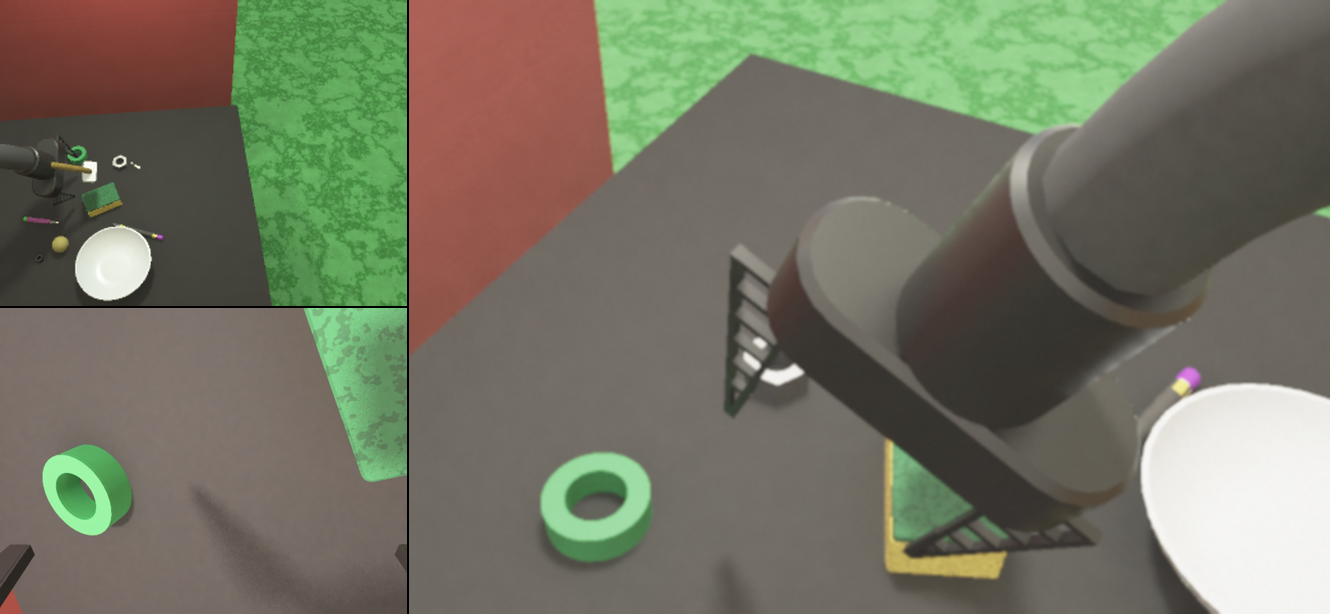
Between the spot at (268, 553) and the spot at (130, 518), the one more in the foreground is the spot at (268, 553).
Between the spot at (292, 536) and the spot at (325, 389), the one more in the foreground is the spot at (325, 389).
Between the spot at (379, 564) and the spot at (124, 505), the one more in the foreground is the spot at (379, 564).
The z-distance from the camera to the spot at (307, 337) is 11 centimeters.
